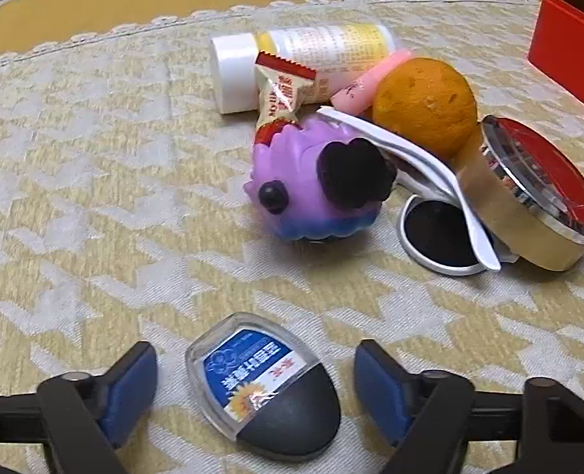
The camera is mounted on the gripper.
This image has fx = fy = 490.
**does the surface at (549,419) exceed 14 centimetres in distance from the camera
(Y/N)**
N

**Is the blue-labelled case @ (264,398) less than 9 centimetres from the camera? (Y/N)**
N

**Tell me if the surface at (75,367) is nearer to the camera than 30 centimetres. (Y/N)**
Y

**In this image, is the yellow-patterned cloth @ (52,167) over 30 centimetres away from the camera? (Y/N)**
N

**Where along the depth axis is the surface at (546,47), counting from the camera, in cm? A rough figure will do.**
34 centimetres

